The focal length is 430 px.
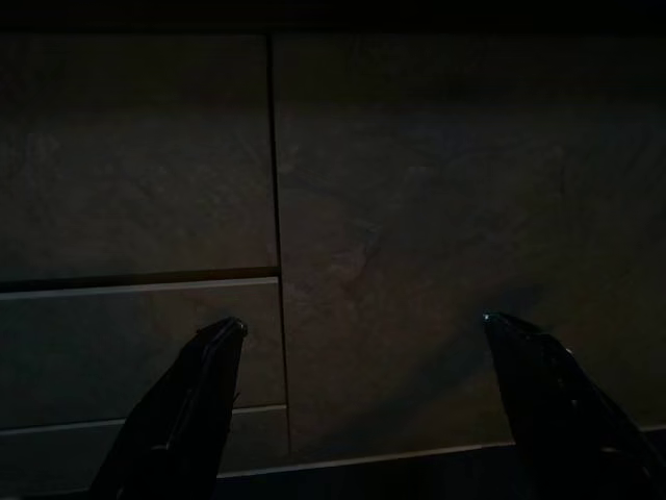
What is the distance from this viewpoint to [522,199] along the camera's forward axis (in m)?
0.32

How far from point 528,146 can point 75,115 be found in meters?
0.27

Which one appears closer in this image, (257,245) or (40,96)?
(40,96)

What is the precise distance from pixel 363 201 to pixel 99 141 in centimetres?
16.6

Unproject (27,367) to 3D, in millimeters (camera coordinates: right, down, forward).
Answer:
(-288, 110, 392)

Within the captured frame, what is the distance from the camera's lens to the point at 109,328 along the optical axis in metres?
0.36

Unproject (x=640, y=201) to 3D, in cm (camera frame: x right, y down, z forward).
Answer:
(24.1, -3.7, 33.5)

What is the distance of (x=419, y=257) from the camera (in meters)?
0.35

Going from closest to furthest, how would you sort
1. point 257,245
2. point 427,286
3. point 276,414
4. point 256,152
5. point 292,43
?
point 292,43, point 256,152, point 257,245, point 427,286, point 276,414

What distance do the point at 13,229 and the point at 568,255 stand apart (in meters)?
0.43

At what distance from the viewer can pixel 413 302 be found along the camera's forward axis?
1.307ft

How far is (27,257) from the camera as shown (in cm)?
29.4

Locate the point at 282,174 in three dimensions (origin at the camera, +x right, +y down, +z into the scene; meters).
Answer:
(-0.035, -0.047, 0.271)

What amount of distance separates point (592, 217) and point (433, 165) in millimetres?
158

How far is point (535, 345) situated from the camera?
0.09m

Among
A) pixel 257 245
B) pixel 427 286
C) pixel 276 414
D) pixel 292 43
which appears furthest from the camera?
pixel 276 414

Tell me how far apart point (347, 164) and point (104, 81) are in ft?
0.46

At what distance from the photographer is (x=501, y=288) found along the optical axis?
0.40 m

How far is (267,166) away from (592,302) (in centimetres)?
36.8

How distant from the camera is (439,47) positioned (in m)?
0.22

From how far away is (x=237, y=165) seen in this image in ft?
0.86

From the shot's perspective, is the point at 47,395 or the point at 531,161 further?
the point at 47,395

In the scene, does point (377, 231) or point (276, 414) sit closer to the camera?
point (377, 231)
